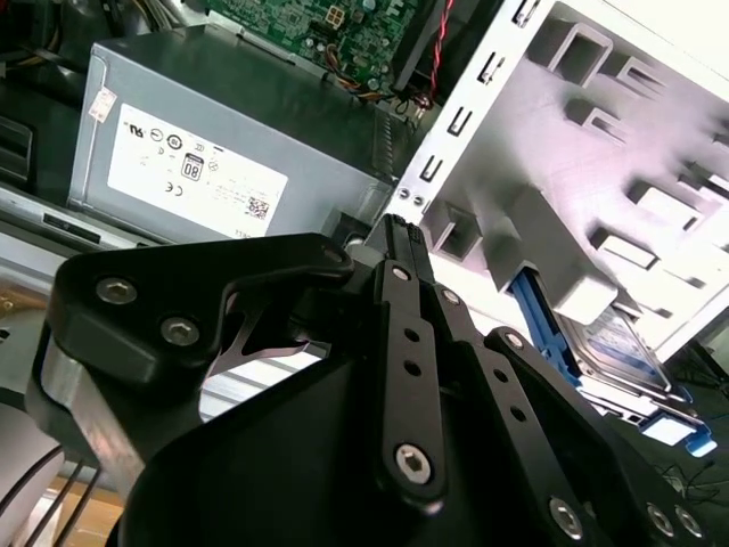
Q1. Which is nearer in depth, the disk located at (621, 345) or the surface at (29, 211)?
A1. surface at (29, 211)

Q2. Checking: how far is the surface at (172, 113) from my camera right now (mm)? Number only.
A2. 195

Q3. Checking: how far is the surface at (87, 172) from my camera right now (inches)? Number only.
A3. 8.3

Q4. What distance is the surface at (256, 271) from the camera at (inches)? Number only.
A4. 3.8

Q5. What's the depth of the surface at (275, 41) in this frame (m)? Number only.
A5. 0.306

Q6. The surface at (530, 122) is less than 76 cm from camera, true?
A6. yes

